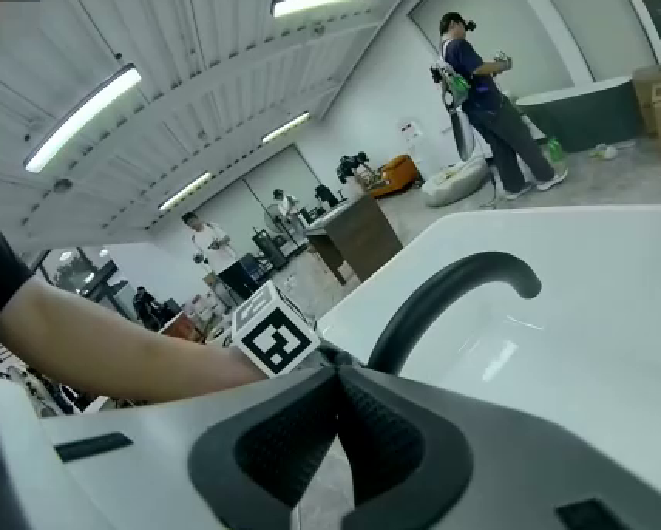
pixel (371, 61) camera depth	3245 mm
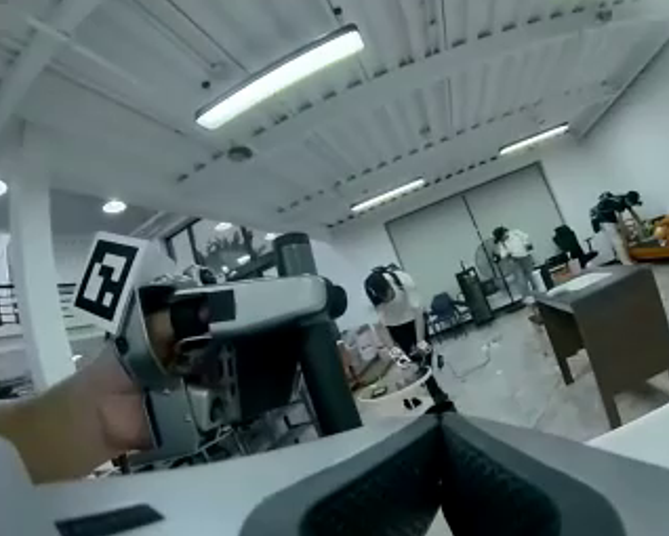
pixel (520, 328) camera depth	3566 mm
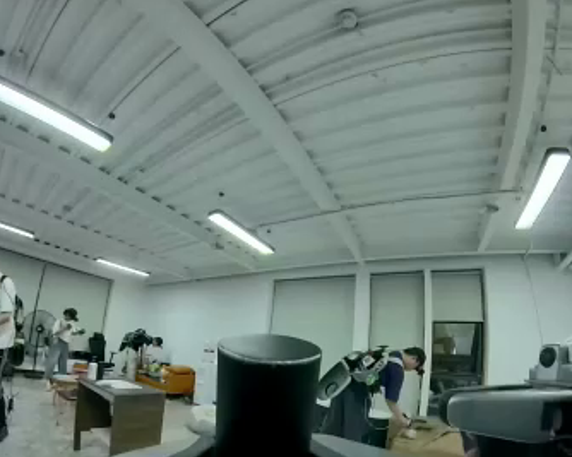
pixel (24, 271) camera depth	3533 mm
